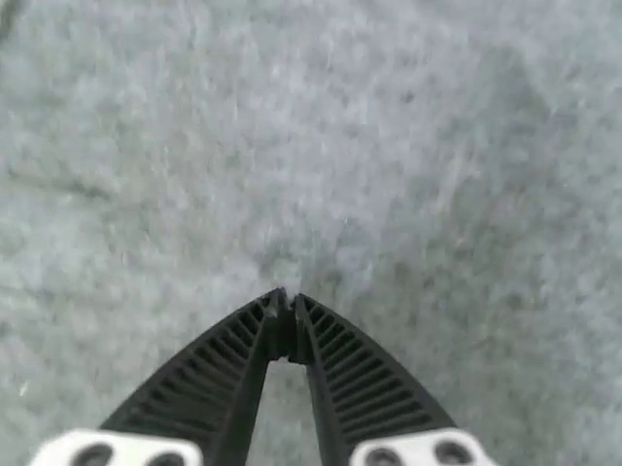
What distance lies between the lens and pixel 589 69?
168mm

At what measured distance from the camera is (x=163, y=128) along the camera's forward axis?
6.28 inches

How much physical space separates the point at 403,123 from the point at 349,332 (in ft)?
0.288

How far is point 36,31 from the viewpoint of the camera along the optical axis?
163mm

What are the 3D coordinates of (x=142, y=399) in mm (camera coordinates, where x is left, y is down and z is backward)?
(34, 31, -83)

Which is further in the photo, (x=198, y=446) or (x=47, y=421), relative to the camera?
(x=47, y=421)

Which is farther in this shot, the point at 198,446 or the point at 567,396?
the point at 567,396

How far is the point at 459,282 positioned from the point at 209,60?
12.2 centimetres

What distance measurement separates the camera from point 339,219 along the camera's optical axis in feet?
0.511

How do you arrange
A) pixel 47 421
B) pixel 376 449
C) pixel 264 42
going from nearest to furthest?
1. pixel 376 449
2. pixel 47 421
3. pixel 264 42

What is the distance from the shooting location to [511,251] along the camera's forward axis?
0.154m

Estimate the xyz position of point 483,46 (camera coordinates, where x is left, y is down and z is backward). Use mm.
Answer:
(-62, -72, -168)

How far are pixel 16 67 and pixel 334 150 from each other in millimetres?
121

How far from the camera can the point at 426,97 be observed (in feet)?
0.541

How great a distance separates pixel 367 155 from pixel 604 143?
0.088m

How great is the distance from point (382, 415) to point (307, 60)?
0.429 ft

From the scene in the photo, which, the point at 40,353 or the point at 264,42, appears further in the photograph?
the point at 264,42

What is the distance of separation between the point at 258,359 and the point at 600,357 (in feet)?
0.391

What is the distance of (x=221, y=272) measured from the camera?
15.1 cm

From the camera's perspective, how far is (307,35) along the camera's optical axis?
16.8 cm

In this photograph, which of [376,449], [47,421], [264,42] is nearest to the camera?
[376,449]

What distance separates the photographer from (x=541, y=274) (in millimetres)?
154

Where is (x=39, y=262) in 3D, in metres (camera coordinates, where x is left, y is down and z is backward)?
(0.095, 0.010, -0.149)
